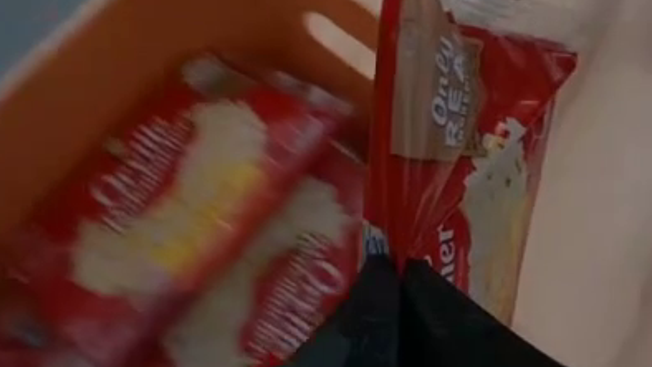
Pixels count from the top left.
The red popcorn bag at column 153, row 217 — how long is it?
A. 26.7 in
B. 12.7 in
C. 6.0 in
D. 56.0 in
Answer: C.
